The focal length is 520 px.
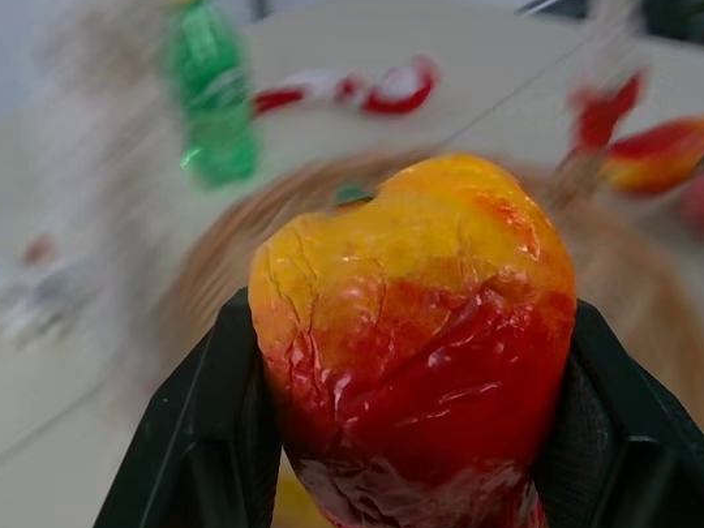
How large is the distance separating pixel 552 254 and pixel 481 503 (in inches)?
1.41

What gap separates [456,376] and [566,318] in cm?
1.8

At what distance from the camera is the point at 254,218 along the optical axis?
0.248 metres

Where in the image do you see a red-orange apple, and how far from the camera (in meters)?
[415, 359], 0.064 meters

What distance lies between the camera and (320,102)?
1.660ft

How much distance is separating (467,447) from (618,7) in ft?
0.512

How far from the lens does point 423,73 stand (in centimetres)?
47.8

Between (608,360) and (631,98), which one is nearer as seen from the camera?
(608,360)

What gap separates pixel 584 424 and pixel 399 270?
0.100 ft

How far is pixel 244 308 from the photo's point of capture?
0.259 ft

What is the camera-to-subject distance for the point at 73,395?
0.284 metres

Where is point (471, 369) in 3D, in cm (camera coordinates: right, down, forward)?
(1.5, 1.3, 6.4)

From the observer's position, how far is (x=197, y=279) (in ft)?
0.683

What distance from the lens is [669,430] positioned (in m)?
0.061

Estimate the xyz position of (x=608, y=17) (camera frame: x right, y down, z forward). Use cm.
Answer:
(8.2, -7.9, 16.4)

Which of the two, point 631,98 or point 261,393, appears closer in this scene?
point 261,393

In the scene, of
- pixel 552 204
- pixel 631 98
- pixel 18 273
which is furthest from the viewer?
pixel 18 273

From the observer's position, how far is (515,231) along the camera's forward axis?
0.231 feet
